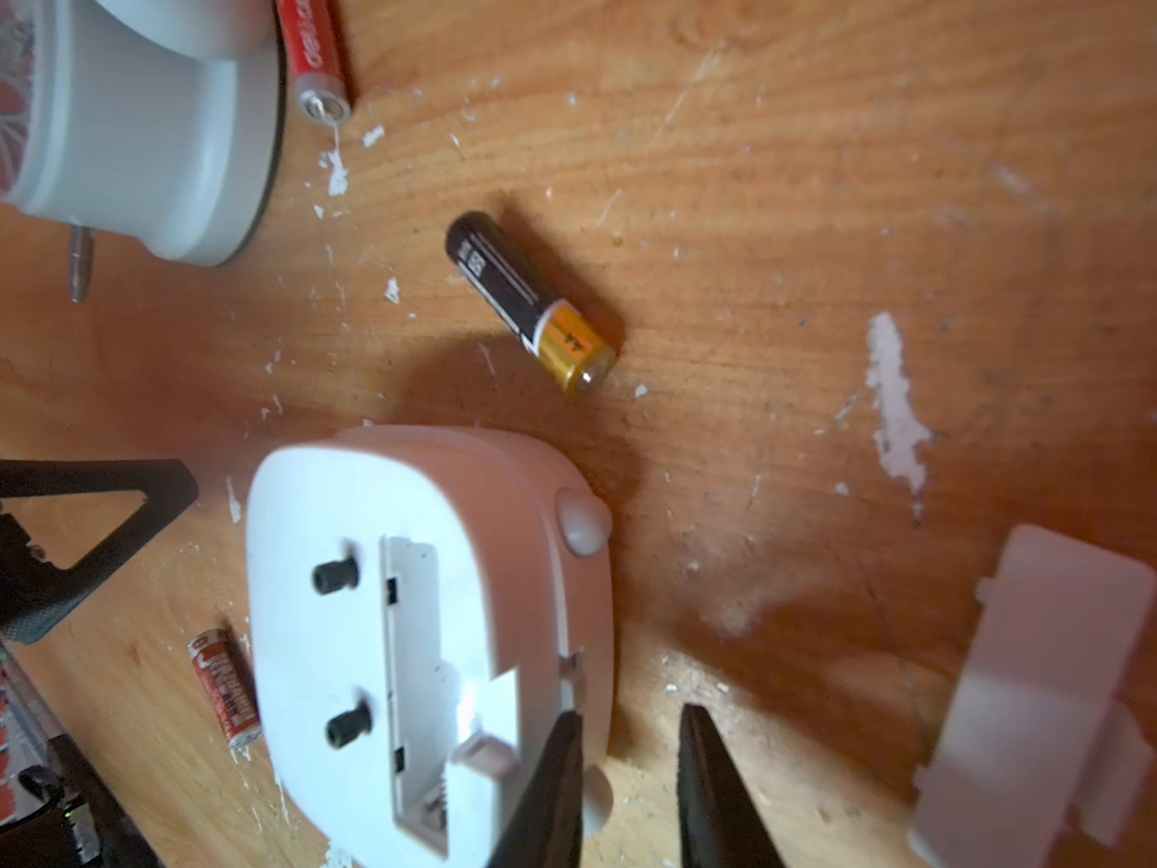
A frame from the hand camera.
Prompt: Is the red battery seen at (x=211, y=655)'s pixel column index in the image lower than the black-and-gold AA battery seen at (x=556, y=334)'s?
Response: yes

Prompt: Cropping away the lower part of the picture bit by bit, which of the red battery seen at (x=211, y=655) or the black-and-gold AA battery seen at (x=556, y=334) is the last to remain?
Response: the black-and-gold AA battery

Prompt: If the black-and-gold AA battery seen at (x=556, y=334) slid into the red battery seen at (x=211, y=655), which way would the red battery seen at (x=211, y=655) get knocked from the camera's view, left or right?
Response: left

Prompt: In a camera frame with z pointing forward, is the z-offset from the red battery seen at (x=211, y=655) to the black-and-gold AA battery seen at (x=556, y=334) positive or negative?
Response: negative

